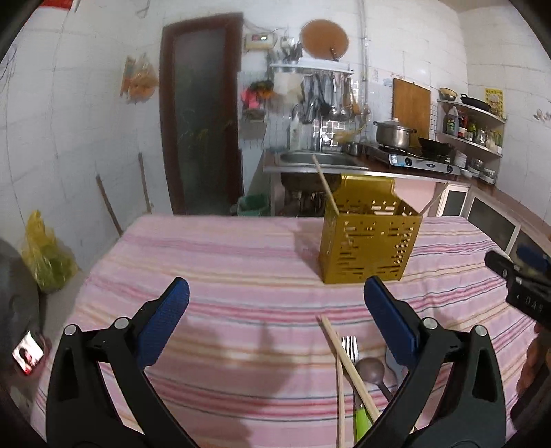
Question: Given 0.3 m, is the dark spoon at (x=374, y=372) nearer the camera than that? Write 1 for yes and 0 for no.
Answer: 1

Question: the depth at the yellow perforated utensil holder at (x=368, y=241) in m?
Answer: 0.297 m.

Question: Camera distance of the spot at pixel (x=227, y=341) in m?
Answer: 0.235 m.

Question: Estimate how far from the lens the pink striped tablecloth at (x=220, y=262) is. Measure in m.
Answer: 0.374 m.

